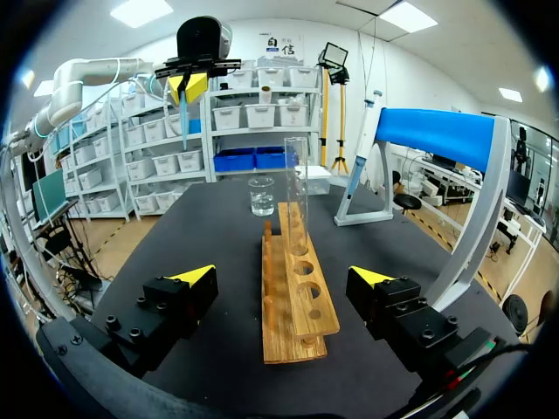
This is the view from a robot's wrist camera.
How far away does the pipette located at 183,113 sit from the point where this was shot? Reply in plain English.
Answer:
The pipette located at 183,113 sits about 0.16 m away.
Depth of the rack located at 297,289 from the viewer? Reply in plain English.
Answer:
Roughly 0.15 m from the viewpoint.
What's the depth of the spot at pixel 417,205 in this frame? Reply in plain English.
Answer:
I'd estimate 1.43 m.
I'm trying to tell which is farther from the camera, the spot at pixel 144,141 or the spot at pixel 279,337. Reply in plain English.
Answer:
The spot at pixel 144,141, it's more distant.
